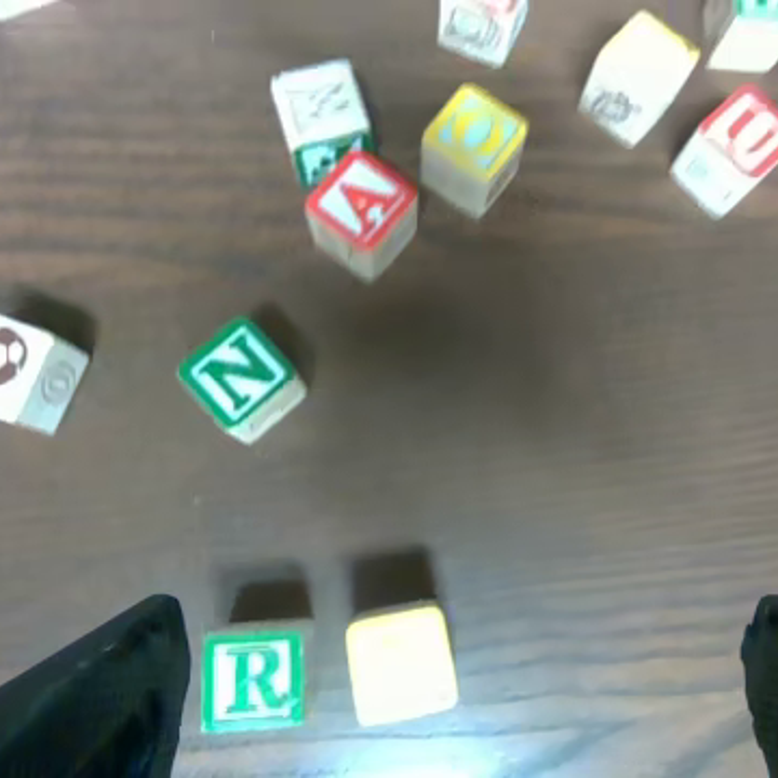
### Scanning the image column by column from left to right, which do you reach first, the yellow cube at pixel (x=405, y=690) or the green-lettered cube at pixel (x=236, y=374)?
the green-lettered cube

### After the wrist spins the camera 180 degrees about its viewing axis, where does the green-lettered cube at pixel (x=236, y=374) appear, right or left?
right

